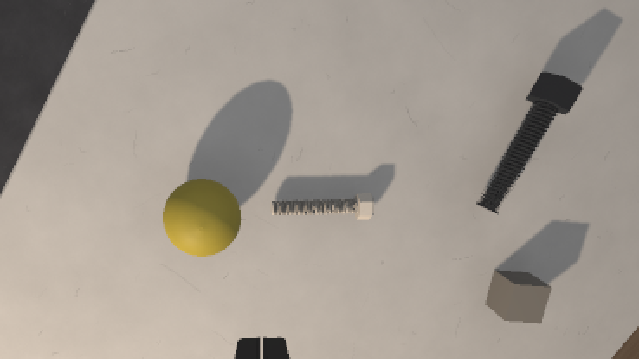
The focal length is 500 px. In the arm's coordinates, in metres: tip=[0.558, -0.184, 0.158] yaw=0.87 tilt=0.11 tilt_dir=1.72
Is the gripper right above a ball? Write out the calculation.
Ball: at (201, 217)
Going straight down, the gripper lands at: (236, 178)
Gap right in the image: about -0.026 m
Gap up in the image: about -0.016 m
Image right, in the arm's axes = (cos(yaw), sin(yaw)) = (cos(0.87), sin(0.87)) = (0.645, 0.764)
Image up, in the arm's axes = (-sin(yaw), cos(yaw)) = (-0.764, 0.645)
Move = gap right * image right + gap up * image up = -0.026 * (0.645, 0.764) + (-0.016) * (-0.764, 0.645) = (-0.005, -0.030) m
New position = tip + move = (0.558, -0.184) + (-0.005, -0.030) = (0.553, -0.214) m
Distance to move = sqrt((-0.005)^2 + (-0.030)^2) = 0.030 m
Lined up (within 0.02 m)? 0.030 >= 0.02, so no
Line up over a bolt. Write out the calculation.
Bolt: at (328, 207)
Going straight down, the gripper lands at: (236, 178)
Gap right in the image: about 0.071 m
Gap up in the image: about -0.022 m
Image right, in the arm's axes = (cos(yaw), sin(yaw)) = (cos(0.87), sin(0.87)) = (0.645, 0.764)
Image up, in the arm's axes = (-sin(yaw), cos(yaw)) = (-0.764, 0.645)
Move = gap right * image right + gap up * image up = 0.071 * (0.645, 0.764) + (-0.022) * (-0.764, 0.645) = (0.063, 0.040) m
New position = tip + move = (0.558, -0.184) + (0.063, 0.040) = (0.621, -0.144) m
Distance to move = sqrt(0.063^2 + 0.040^2) = 0.075 m
Lined up to begin with (within 0.02 m)? 0.075 >= 0.02, so no
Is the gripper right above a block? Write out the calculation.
Block: at (518, 295)
Going straight down, the gripper lands at: (236, 178)
Gap right in the image: about 0.227 m
Gap up in the image: about -0.097 m
Image right, in the arm's axes = (cos(yaw), sin(yaw)) = (cos(0.87), sin(0.87)) = (0.645, 0.764)
Image up, in the arm's axes = (-sin(yaw), cos(yaw)) = (-0.764, 0.645)
Move = gap right * image right + gap up * image up = 0.227 * (0.645, 0.764) + (-0.097) * (-0.764, 0.645) = (0.221, 0.111) m
New position = tip + move = (0.558, -0.184) + (0.221, 0.111) = (0.779, -0.073) m
Distance to move = sqrt(0.221^2 + 0.111^2) = 0.247 m
Lined up (within 0.02 m)? 0.247 >= 0.02, so no
